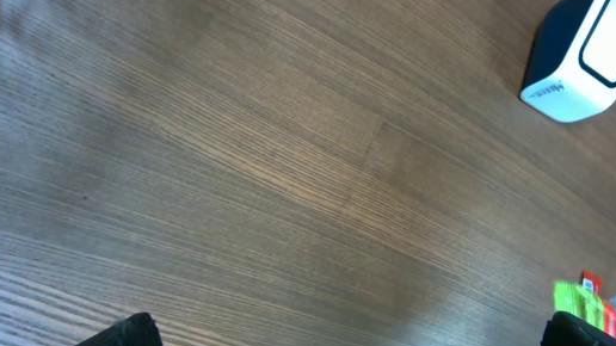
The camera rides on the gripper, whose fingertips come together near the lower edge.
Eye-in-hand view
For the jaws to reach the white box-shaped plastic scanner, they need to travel 23.6 cm right, 5.7 cm up and 33.4 cm forward.
